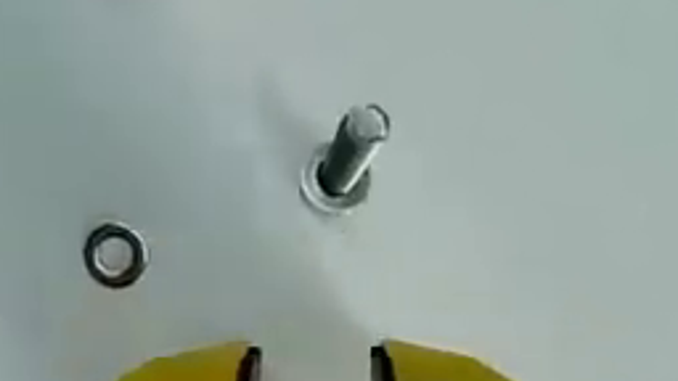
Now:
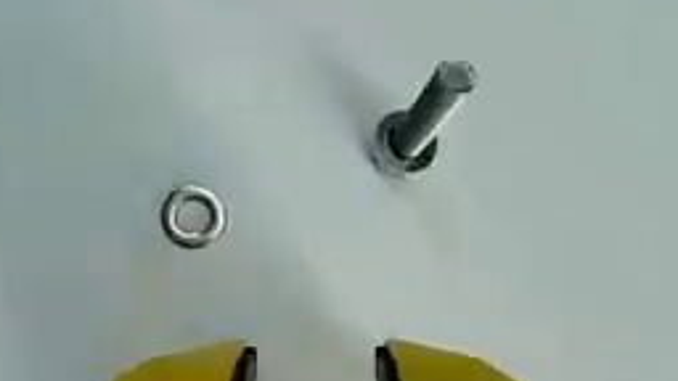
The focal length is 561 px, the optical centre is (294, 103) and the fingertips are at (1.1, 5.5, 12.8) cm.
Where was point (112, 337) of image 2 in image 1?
[51, 372]
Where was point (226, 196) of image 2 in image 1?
[147, 231]
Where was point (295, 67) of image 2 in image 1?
[223, 92]
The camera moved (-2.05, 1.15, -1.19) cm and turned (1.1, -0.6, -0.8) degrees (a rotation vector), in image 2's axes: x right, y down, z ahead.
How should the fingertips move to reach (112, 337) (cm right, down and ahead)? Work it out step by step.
Match in image 1: (51, 372)
Lens distortion: too large to triangulate
Depth ≈ 15.2 cm
Right of the camera ≈ -5.5 cm
Down from the camera ≈ 7.1 cm
From the fingertips = (right, down, depth) - fingertips = (-5.5, 7.1, 15.2) - (1.1, 5.5, 12.8) = (-6.6, 1.6, 2.4) cm
Is that point where the fingertips would close? no
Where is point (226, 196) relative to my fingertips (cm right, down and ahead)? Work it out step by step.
Match in image 1: (147, 231)
Lens distortion: small
Corrected for the turn = (147, 231) rotated by (-1.1, 0.6, 0.8) degrees = (151, 240)
Parallax in x = 151 - 226 = -75 px
Pixels from centre = 151 - 294 = -143 px
Depth = (focal length * move right - pixels from centre * move ahead) / parallax = (561 * (-2.05) - (-143) * (-1.19)) / (-75) = (-1150.05 - 170.17) / (-75) = -1320.22 / (-75) = 17.6 cm
Right of the camera = (x - centre x) * depth / focal length = (226 - 294) * 17.6 / 561 = -2.1 cm
Down from the camera = (y - centre y) * depth / focal length = (196 - 103) * 17.6 / 561 = 2.9 cm
From the fingertips = (right, down, depth) - fingertips = (-2.1, 2.9, 17.6) - (1.1, 5.5, 12.8) = (-3.2, -2.6, 4.8) cm
Is that point where the fingertips would close? no
